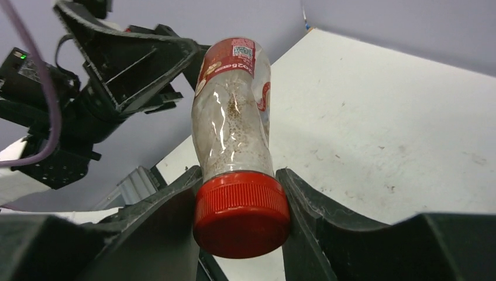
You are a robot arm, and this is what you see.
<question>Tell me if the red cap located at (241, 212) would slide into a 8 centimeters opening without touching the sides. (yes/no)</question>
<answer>Yes.</answer>
